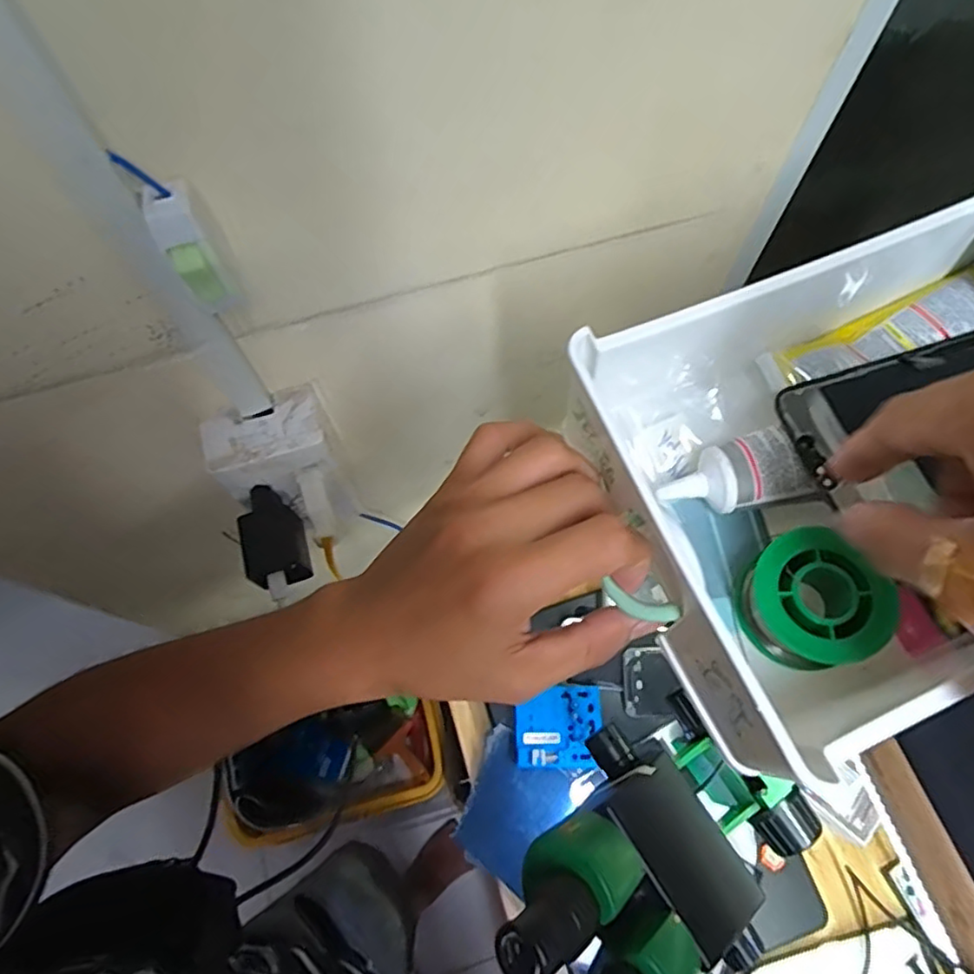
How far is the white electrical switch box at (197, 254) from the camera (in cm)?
25.1
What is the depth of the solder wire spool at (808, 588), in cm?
26.4
